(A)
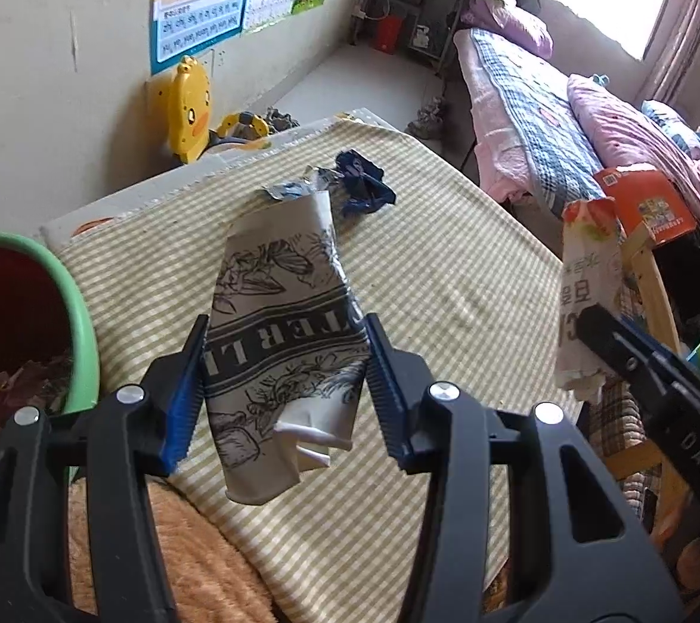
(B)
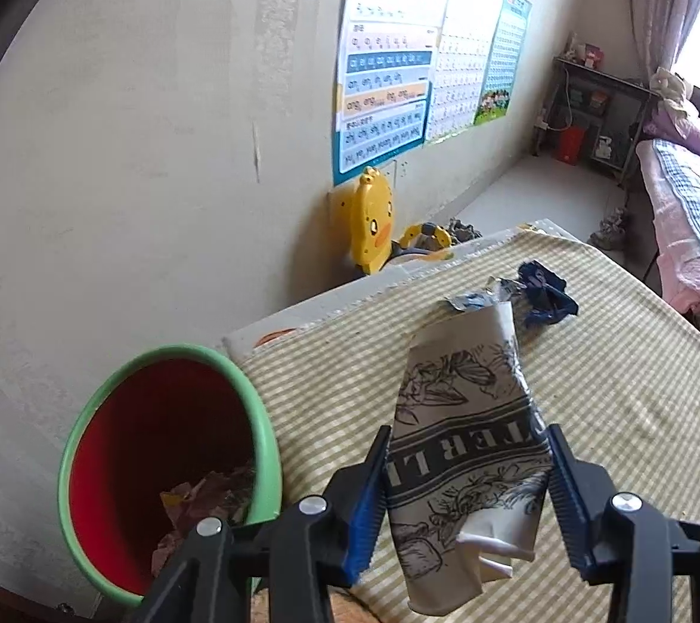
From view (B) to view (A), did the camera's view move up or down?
down
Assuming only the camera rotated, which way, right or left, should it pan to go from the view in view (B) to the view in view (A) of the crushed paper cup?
right
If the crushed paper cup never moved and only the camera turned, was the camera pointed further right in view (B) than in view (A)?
no
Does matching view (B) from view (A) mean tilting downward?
no
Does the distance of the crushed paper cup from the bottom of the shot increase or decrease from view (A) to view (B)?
decrease
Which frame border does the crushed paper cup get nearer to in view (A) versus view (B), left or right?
left
